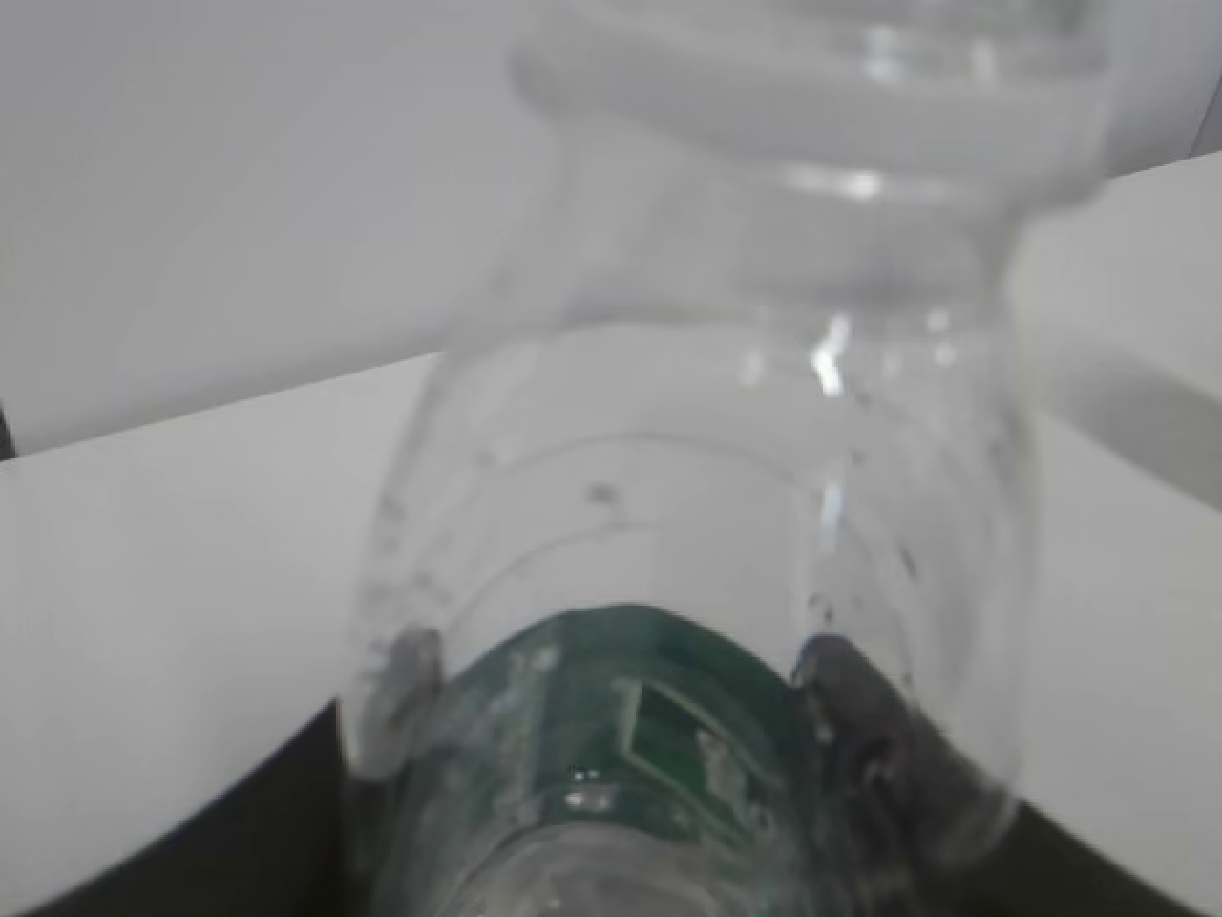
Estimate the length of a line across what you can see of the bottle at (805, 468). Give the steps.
Real span ≈ 19.4 cm
Edges: (416, 416), (1029, 498)
Apparent span = √((1029 - 416)² + (498 - 416)²) = 618 px
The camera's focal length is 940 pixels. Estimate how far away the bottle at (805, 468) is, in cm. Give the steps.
Depth = focal length · real span / apparent span = 940 · 19.4 / 618 = 29.5 cm
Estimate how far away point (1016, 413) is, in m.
0.338
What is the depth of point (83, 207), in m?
0.249
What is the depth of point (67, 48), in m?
0.227
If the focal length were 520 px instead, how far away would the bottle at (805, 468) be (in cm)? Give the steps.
Depth = focal length · real span / apparent span = 520 · 19.4 / 618 = 16.3 cm
